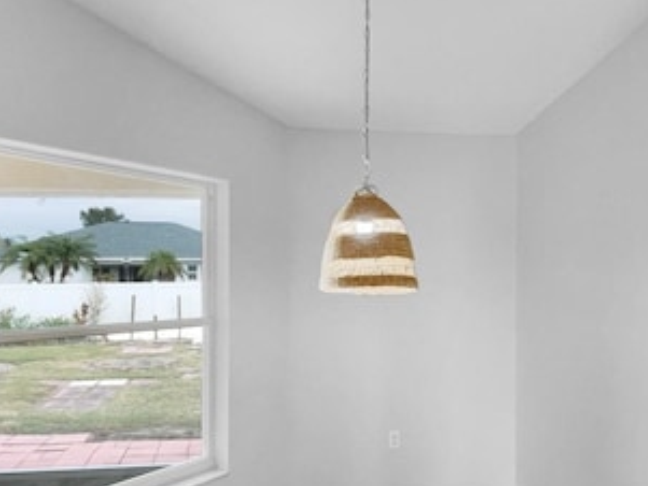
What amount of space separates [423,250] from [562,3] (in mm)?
1750

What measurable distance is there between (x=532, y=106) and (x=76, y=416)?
10.4 ft

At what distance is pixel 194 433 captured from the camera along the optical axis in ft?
11.5

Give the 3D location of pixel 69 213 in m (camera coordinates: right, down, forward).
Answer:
(-1.13, -0.11, 2.98)

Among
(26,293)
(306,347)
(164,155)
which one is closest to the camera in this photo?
(26,293)

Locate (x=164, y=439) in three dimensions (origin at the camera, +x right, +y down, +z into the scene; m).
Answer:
(-0.85, 1.08, 3.36)

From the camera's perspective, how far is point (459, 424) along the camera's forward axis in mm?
4101

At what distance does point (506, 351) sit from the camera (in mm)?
4181

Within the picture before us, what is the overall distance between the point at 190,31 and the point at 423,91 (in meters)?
1.36

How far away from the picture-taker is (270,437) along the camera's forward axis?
3.82m

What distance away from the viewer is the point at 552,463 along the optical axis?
11.9 ft

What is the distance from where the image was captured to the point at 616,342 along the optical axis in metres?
3.07

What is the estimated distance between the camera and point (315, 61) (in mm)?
3400

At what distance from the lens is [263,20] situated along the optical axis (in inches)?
120

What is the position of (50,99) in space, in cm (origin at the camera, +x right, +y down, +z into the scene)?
(-109, -55, 276)

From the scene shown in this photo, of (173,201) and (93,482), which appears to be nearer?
(93,482)

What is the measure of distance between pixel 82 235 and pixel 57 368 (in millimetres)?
620

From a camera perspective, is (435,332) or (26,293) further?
(435,332)

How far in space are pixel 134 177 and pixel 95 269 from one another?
51 cm

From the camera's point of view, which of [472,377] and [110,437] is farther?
[472,377]

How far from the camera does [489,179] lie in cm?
431

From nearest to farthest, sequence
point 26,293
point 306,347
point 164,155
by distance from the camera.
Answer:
point 26,293 → point 164,155 → point 306,347

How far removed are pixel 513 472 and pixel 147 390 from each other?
254 cm
